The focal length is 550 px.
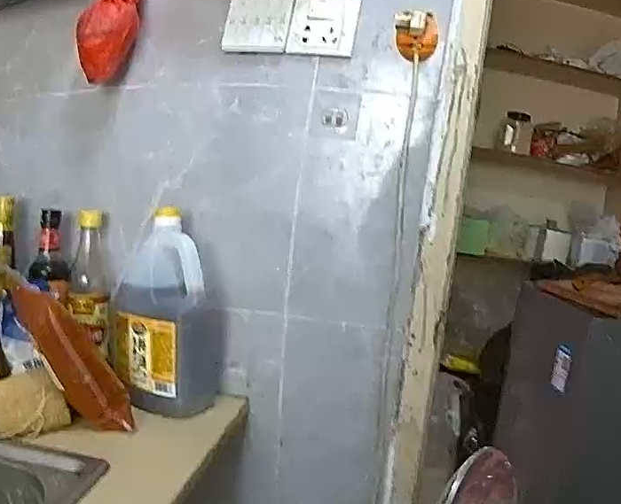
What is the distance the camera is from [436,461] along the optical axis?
1588 mm

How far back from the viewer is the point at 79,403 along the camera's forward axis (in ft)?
1.919

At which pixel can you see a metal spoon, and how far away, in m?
(483, 499), 0.116 m

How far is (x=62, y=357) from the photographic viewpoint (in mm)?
548

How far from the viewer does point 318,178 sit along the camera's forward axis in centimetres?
70.1

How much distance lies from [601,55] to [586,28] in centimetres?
18.0

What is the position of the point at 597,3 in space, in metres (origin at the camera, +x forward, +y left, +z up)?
(1.823, -1.047, 1.075)

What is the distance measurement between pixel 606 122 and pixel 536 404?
1.291m

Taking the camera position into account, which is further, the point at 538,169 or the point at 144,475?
the point at 538,169

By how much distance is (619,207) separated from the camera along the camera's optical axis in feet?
6.043

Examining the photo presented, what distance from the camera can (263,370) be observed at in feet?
2.399

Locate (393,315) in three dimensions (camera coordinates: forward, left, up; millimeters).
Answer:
(702, -108, -83)

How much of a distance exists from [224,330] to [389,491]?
1.075 ft

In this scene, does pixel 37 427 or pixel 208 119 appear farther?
pixel 208 119

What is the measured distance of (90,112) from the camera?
0.746 meters

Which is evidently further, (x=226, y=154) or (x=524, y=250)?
(x=524, y=250)

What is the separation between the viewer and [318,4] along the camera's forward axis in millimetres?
674

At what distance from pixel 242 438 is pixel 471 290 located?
55.03 inches
